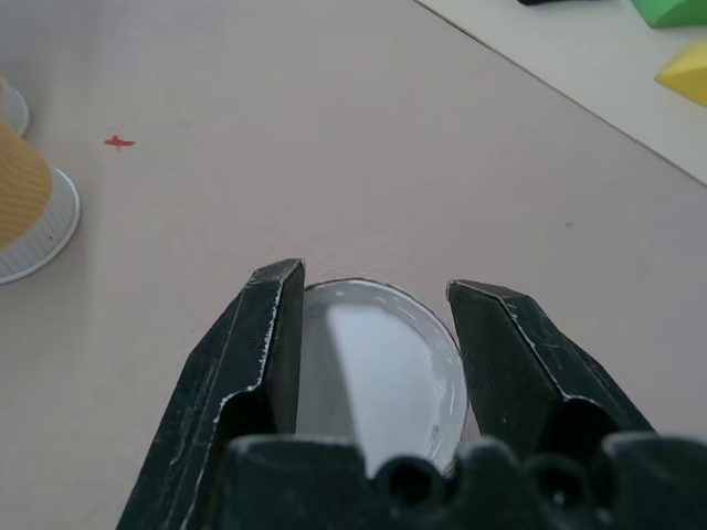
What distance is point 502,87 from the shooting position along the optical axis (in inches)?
10.71

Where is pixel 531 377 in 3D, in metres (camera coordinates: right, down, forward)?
(0.027, 0.017, 0.066)

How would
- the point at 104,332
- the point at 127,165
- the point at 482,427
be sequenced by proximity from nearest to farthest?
the point at 482,427
the point at 104,332
the point at 127,165

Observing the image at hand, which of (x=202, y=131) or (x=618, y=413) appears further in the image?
(x=202, y=131)

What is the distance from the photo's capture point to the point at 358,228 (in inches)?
8.41

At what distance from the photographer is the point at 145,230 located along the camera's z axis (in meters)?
0.21

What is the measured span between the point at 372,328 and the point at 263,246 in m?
0.12

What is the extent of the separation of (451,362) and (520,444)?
0.101 ft

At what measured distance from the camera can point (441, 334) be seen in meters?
0.10

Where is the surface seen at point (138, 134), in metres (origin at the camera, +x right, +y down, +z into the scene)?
(-0.118, -0.071, 0.241)

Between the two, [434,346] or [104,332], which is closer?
[434,346]

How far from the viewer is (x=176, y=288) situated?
194 millimetres

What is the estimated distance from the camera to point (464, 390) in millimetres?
95

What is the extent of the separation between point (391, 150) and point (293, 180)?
0.186 feet

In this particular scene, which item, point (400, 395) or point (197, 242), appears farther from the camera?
point (197, 242)

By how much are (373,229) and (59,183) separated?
0.15 meters

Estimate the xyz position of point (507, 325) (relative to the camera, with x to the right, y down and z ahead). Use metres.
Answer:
(0.026, 0.011, 0.074)

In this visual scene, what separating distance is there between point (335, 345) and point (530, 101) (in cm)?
23.2

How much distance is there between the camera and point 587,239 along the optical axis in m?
0.21

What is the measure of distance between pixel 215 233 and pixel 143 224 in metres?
0.04

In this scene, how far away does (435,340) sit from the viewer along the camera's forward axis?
0.10m

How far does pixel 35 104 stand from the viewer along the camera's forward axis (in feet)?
0.82

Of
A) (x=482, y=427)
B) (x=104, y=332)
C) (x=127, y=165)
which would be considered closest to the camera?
(x=482, y=427)
